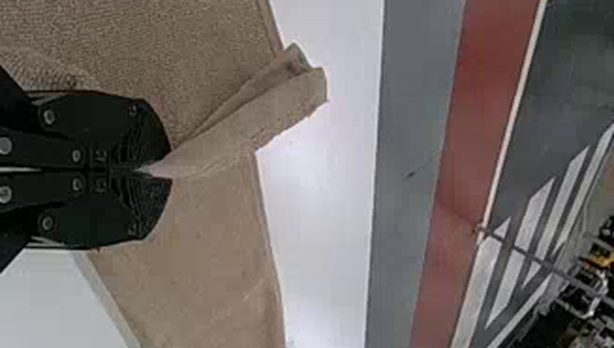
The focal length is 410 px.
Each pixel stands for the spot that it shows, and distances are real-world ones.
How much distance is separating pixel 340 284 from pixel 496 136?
2.62 meters

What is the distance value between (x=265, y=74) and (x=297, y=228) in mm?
211

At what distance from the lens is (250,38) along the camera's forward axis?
34.9 cm

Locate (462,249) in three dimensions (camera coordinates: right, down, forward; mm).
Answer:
(1295, 624, 3374)

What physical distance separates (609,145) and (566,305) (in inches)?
137.10

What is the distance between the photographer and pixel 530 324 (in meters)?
7.19

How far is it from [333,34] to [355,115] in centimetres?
10.8

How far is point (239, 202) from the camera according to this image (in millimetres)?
410

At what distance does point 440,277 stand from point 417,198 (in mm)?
1147

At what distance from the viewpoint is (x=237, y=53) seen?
34.7 cm

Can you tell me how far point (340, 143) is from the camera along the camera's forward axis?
1.596 feet

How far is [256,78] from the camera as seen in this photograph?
0.36 metres

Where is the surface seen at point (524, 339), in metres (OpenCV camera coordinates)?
(4.007, 3.042, 7.441)

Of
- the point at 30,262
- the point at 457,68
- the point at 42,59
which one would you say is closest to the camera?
the point at 42,59

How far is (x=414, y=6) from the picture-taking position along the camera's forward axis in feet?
5.62

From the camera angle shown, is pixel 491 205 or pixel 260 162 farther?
pixel 491 205

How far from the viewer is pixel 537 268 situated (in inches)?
221.11

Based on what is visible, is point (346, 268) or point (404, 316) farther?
point (404, 316)

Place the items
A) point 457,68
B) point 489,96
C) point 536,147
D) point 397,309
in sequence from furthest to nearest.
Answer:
point 536,147, point 397,309, point 489,96, point 457,68

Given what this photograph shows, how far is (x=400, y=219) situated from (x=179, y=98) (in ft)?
7.36

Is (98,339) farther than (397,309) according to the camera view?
No

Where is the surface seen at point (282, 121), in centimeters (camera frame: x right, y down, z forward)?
(-2.4, -5.1, 39.3)

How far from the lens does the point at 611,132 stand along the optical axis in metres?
5.26
